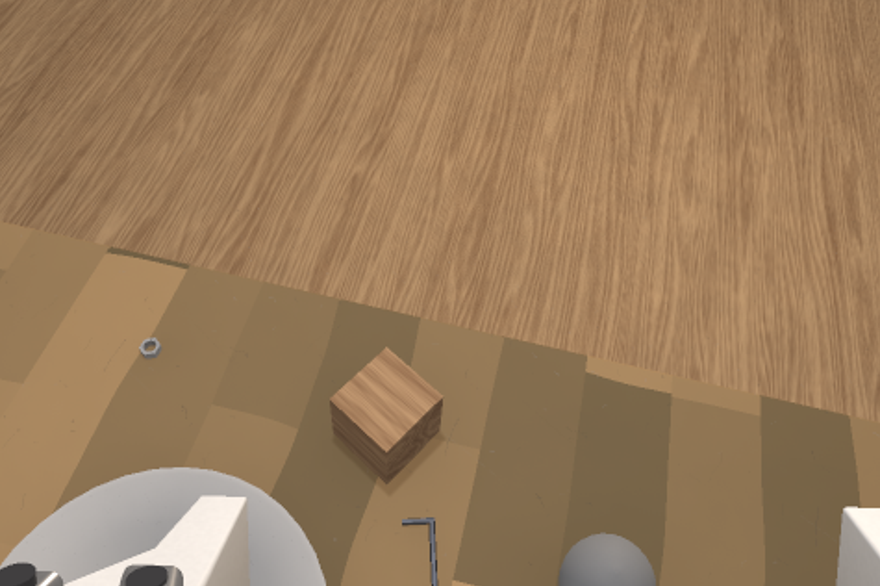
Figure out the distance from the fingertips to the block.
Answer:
29.9 cm
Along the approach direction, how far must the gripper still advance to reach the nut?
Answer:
32.5 cm
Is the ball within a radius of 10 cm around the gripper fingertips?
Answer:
no
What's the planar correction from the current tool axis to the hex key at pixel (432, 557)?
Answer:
2.9 cm to the left, 17.0 cm down
